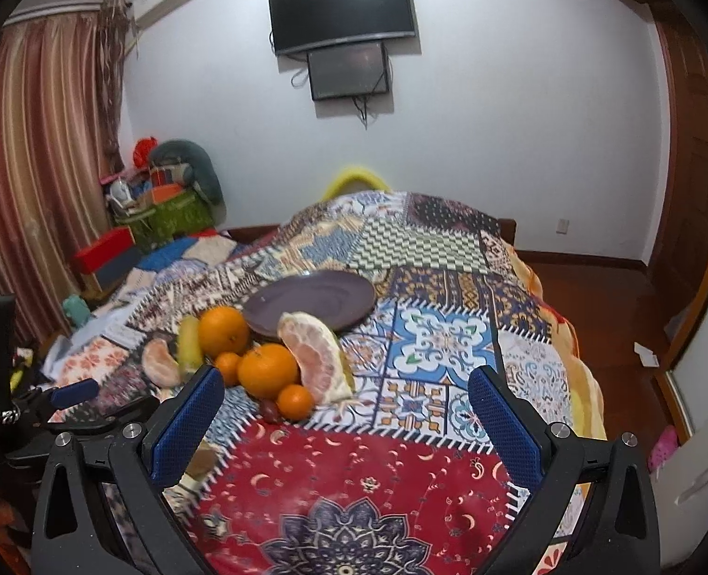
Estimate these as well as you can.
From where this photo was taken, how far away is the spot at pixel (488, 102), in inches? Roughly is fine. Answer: Approximately 44 inches
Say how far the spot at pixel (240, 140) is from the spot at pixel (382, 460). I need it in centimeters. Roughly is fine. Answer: Approximately 176 centimeters
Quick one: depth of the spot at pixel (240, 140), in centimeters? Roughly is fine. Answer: Approximately 146 centimeters
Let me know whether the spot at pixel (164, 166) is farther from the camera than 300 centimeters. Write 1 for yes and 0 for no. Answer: 0
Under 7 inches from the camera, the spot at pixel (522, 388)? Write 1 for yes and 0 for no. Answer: 0
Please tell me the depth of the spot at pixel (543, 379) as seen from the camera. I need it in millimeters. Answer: Approximately 269 millimeters
